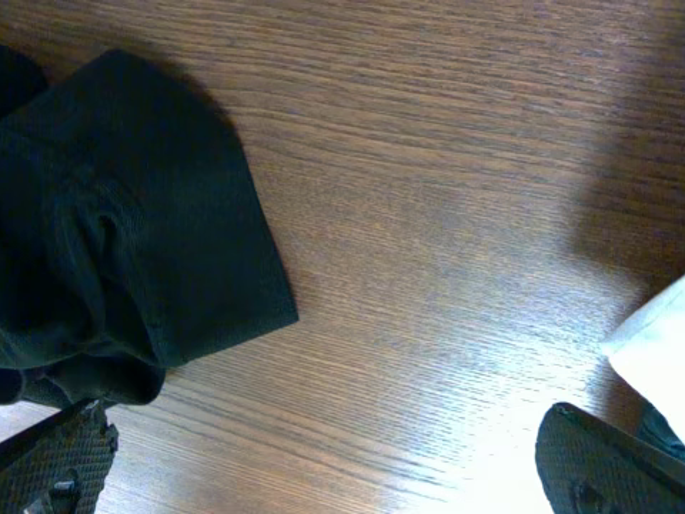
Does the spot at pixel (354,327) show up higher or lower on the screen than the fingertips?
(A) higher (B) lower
(A)
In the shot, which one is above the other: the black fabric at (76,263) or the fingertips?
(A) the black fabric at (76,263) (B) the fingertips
(A)
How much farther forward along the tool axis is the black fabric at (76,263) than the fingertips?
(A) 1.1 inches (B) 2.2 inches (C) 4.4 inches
(C)
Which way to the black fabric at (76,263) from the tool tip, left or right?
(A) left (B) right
(A)
